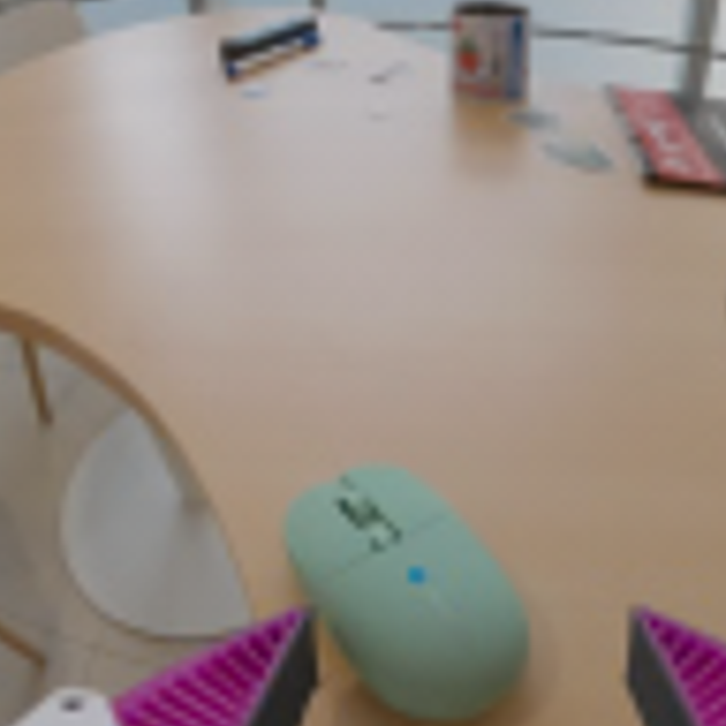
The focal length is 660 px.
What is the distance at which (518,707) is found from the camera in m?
0.188

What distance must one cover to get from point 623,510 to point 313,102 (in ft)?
1.592

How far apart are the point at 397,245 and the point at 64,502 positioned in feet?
3.704

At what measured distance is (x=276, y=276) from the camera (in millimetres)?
374

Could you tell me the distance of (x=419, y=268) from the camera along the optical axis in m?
0.368

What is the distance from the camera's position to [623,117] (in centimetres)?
51.1

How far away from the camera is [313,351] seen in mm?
323

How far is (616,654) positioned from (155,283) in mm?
315

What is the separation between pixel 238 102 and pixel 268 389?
1.354ft

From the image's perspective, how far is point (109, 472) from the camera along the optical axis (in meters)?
1.264

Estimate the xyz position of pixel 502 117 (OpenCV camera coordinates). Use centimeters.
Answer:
(11.4, -21.1, 52.9)

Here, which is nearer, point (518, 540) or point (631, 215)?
point (518, 540)

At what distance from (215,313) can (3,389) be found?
1.468 m

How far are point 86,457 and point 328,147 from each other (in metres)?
1.032

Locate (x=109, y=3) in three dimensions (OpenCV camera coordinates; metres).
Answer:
(-0.956, -1.262, 1.979)

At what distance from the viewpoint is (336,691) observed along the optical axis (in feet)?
0.651

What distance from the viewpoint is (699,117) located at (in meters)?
0.519

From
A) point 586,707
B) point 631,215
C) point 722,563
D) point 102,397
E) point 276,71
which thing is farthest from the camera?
point 102,397

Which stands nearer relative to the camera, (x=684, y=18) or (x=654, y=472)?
(x=654, y=472)

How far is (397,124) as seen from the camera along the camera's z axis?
0.530 meters

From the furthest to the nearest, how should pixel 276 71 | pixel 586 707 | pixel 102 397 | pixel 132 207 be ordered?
1. pixel 102 397
2. pixel 276 71
3. pixel 132 207
4. pixel 586 707

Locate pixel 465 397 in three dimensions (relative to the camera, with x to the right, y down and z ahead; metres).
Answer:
(0.045, 0.015, 0.292)

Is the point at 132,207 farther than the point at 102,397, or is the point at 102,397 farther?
the point at 102,397
